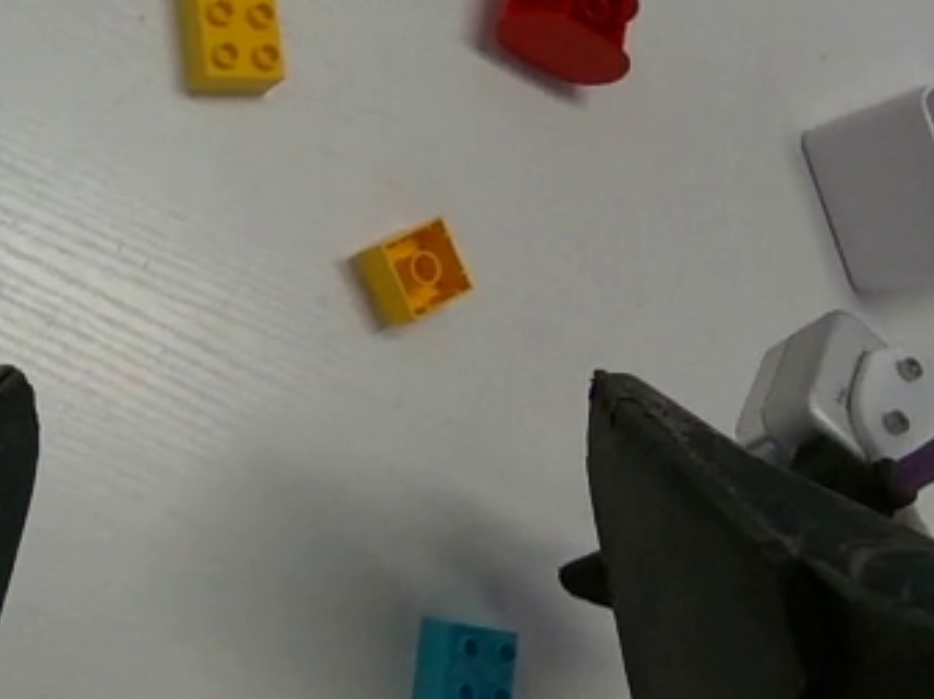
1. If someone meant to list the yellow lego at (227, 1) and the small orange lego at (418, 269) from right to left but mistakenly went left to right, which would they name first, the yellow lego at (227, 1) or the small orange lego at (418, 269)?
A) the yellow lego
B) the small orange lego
A) the yellow lego
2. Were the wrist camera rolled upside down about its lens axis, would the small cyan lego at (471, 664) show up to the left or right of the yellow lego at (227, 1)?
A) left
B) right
A) left
